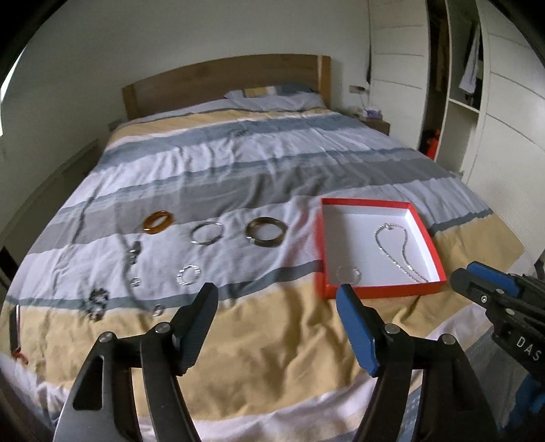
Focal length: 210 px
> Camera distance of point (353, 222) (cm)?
Approximately 40.7 cm.
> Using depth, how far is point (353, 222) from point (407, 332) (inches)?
Approximately 9.5 in.
